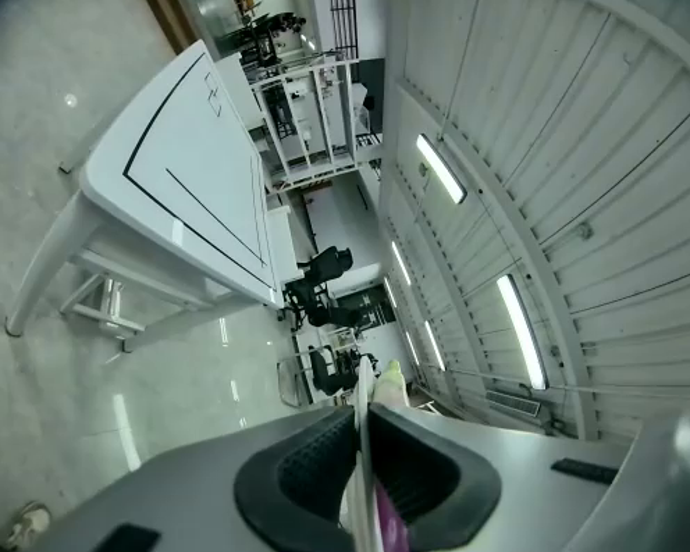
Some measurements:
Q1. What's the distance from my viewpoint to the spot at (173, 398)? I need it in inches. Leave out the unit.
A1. 30

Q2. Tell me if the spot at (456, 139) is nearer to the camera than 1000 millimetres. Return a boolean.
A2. False

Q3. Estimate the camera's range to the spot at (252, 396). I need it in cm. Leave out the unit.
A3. 140

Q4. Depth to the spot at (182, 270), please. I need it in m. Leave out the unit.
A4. 0.51

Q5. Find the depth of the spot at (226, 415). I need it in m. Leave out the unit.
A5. 1.06

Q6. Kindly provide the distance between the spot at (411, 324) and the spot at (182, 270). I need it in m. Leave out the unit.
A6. 3.63

